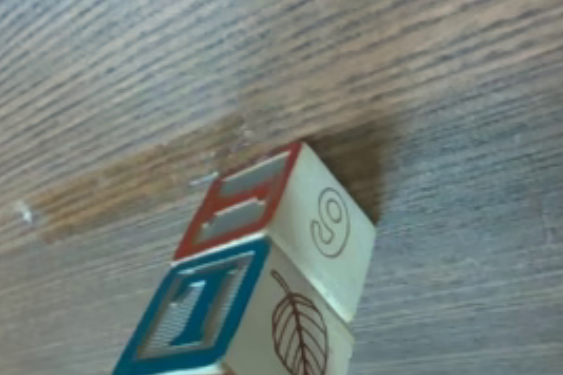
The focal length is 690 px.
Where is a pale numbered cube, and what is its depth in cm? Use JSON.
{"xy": [279, 199], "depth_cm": 13.8}
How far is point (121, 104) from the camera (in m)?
0.16
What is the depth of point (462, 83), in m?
0.13
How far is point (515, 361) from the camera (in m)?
0.18
